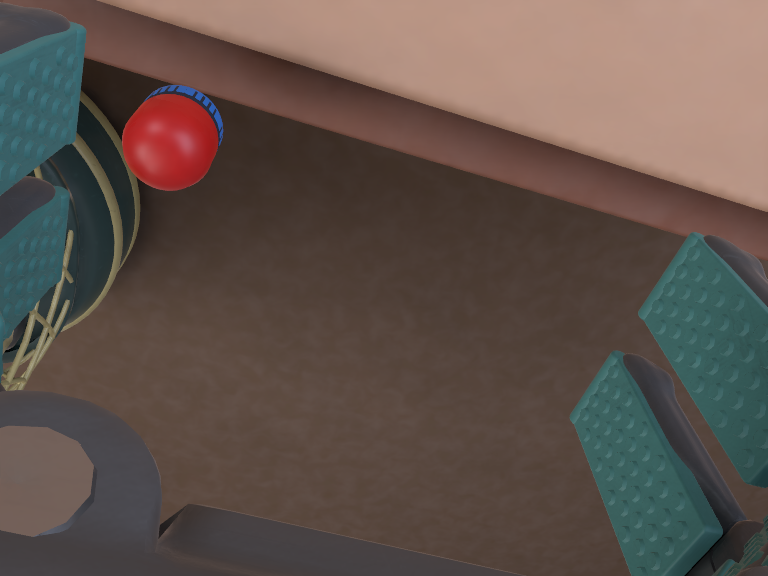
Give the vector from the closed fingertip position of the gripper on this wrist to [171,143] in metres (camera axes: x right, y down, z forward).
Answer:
(-0.117, -0.075, 0.243)

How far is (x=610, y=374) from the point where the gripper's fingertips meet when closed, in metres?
0.06

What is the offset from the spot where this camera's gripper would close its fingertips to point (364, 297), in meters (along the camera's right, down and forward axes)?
(-0.040, 0.028, 1.323)

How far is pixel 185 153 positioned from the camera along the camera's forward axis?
377 millimetres

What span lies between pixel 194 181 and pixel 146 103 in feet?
0.17

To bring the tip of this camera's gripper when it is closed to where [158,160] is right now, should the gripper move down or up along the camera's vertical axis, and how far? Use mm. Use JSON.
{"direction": "up", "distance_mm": 66}

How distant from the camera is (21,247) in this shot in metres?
0.11

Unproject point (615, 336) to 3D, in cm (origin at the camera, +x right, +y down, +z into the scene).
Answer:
(54.0, 11.3, 153.8)

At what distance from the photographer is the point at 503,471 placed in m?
1.78

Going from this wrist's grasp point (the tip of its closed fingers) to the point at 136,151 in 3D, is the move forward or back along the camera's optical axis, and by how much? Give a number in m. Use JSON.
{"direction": "forward", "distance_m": 0.246}

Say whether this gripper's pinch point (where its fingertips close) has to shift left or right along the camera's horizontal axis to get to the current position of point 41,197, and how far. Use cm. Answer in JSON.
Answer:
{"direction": "left", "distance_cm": 5.7}

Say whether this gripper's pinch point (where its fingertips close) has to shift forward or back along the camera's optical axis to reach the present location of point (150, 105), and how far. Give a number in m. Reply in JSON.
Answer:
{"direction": "forward", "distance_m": 0.249}

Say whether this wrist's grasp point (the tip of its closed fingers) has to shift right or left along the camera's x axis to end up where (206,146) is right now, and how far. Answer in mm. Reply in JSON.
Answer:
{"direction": "left", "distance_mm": 101}

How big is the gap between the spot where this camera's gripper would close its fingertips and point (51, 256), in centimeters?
5.9

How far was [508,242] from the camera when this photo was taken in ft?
4.55

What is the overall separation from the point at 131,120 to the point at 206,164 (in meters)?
0.05

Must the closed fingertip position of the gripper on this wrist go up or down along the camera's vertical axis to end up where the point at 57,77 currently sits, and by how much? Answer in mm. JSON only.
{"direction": "up", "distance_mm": 26}

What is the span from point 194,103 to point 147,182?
0.06 m

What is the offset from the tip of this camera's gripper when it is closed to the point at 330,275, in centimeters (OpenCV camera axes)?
(-11.2, -2.0, 128.8)

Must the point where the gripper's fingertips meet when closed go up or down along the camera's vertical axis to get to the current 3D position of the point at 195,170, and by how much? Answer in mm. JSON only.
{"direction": "up", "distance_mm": 62}
